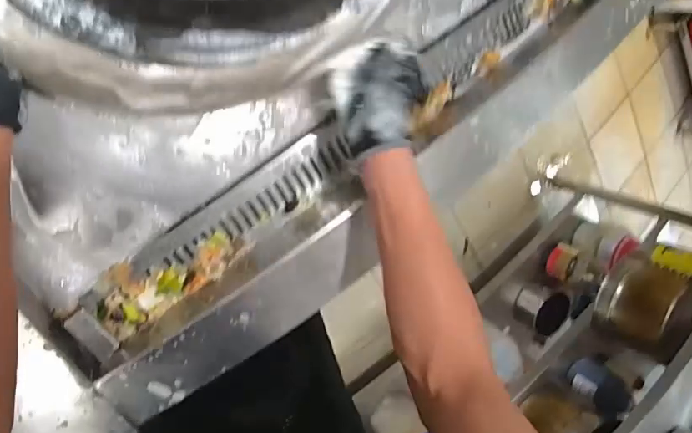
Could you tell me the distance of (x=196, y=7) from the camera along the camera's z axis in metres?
0.337

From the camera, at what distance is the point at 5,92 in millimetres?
356

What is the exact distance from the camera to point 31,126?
0.437 metres

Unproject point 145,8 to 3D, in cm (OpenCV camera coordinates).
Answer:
(-14.2, -14.7, 32.4)

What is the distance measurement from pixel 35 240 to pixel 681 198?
271.4 cm

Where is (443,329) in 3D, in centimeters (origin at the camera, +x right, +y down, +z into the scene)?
(8.3, 9.6, 42.3)

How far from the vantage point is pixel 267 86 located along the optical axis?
43.5 cm

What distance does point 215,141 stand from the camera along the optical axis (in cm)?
51.6

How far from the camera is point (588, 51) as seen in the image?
625 mm

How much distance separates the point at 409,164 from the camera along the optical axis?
45.2 cm

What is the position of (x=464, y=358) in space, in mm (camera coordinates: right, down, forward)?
(102, 121, 415)

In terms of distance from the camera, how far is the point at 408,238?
443 millimetres

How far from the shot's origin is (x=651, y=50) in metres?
1.895
